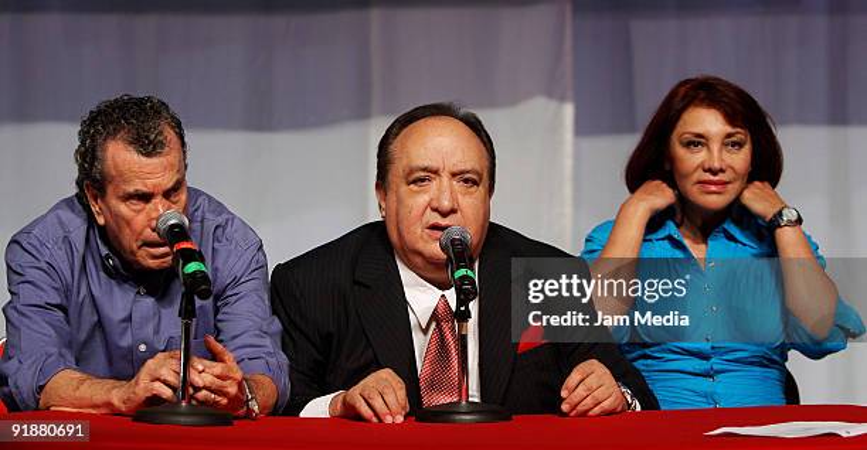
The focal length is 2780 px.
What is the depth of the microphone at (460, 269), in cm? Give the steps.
Opposite edges: (453, 226), (464, 302)
Physical size across the view: about 14.9 cm
Apparent size = sqrt((464 - 453)^2 + (302 - 226)^2) = 77 px
Depth = focal length * physical size / apparent size = 2780 * 14.9 / 77 = 537.9 cm
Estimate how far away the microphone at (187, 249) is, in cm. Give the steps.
Opposite edges: (165, 211), (208, 298)
Physical size across the view: about 18.0 cm
Apparent size = sqrt((208 - 165)^2 + (298 - 211)^2) = 97 px
Depth = focal length * physical size / apparent size = 2780 * 18.0 / 97 = 515.9 cm
